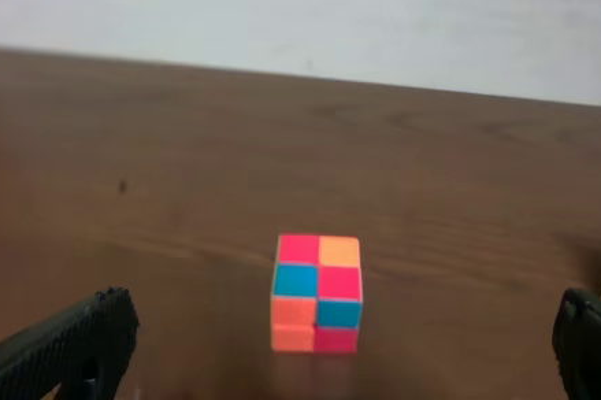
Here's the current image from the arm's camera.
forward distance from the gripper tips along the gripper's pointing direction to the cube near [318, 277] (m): 0.124
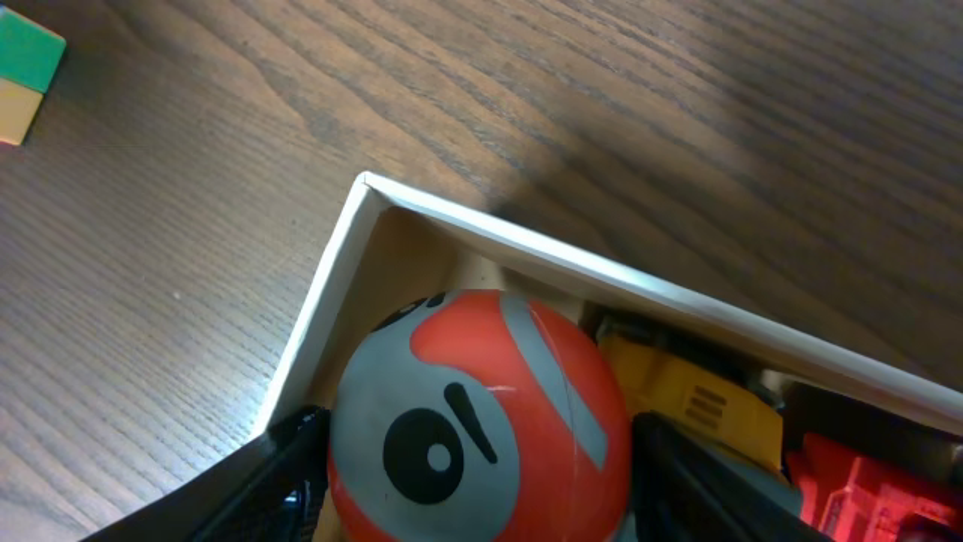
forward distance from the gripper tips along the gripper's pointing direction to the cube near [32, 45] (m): 0.139
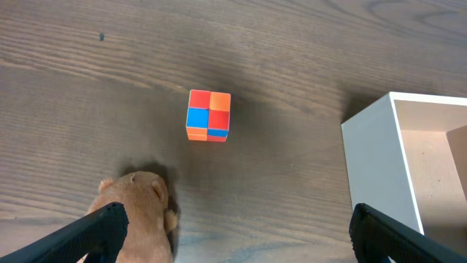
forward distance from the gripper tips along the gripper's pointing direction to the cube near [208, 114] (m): 0.190
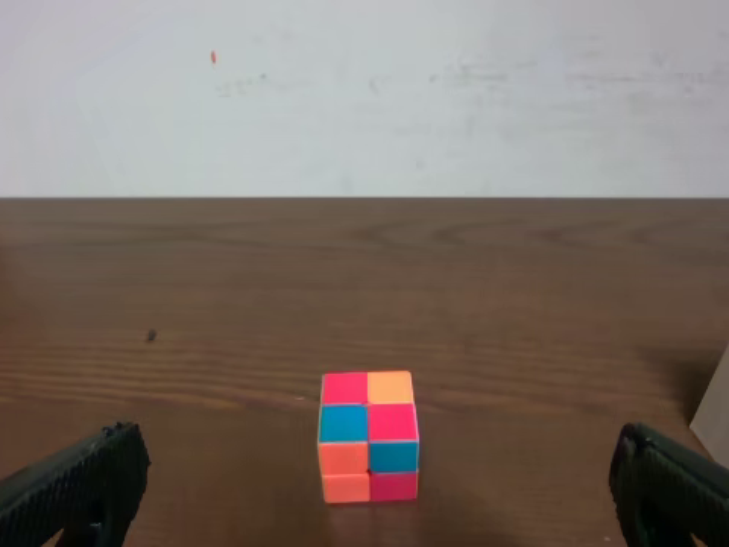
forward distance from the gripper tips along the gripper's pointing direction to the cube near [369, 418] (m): 0.122
